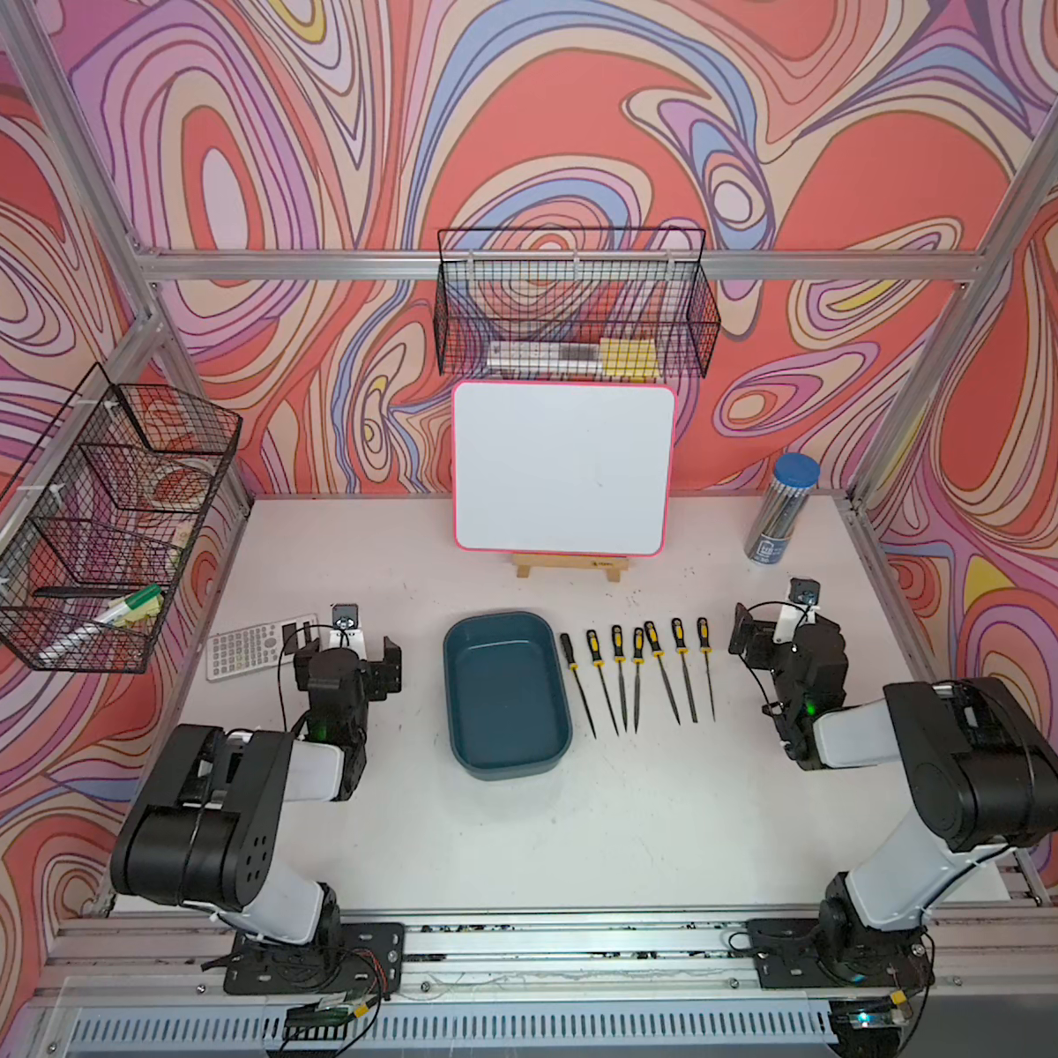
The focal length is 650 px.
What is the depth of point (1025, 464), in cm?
85.1
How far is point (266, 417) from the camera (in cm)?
112.4
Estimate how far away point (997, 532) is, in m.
0.902
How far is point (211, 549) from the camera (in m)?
1.155
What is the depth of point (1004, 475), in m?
0.893
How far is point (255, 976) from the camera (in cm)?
73.7
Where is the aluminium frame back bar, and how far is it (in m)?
(950, 266), 0.912 m
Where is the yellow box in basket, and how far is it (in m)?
(622, 361), 0.838 m
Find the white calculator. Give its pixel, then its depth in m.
(240, 650), 0.999 m
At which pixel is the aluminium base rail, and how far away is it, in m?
(470, 982), 0.738 m
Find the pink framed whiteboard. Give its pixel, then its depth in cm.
(540, 466), 102.6 cm
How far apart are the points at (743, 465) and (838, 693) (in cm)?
58.1
